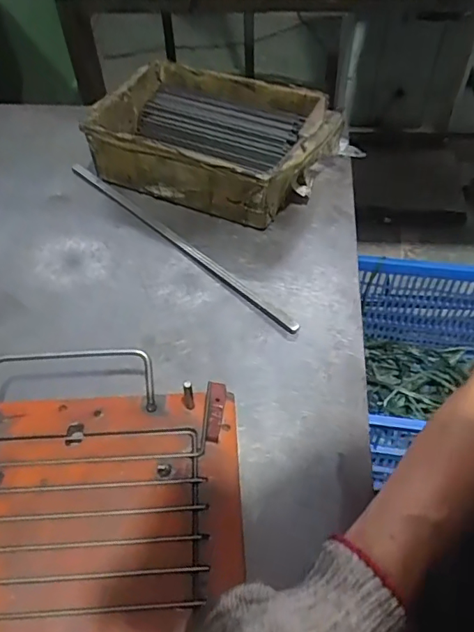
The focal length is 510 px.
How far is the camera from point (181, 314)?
1.598ft

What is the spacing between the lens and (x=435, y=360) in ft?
4.079

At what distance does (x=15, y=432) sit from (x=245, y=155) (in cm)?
39.1

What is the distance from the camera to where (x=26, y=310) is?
0.503 meters

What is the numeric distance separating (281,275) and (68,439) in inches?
10.06

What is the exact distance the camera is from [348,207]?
1.927ft

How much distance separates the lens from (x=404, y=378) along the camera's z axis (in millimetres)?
1198

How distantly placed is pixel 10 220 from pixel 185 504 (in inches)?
15.84

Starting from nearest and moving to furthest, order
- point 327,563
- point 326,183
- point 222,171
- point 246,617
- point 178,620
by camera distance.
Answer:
point 246,617 → point 327,563 → point 178,620 → point 222,171 → point 326,183

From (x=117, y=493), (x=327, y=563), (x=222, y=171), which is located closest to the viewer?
(x=327, y=563)

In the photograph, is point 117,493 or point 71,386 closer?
point 117,493

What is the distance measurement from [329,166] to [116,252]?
28.5 centimetres

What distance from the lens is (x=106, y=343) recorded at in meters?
0.473

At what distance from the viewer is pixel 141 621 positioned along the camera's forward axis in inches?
12.58

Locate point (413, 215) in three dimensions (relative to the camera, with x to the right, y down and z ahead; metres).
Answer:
(0.555, -0.314, 1.592)

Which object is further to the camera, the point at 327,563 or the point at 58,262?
the point at 58,262

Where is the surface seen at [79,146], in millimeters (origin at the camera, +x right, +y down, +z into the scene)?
(-205, -220, 659)

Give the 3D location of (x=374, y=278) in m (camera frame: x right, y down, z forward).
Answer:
(0.306, -0.083, 1.126)

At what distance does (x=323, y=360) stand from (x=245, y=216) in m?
0.192

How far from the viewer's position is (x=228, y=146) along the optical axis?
59.7 cm

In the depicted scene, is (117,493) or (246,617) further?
(117,493)

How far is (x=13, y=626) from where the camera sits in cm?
31.8

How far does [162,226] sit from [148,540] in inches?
13.01
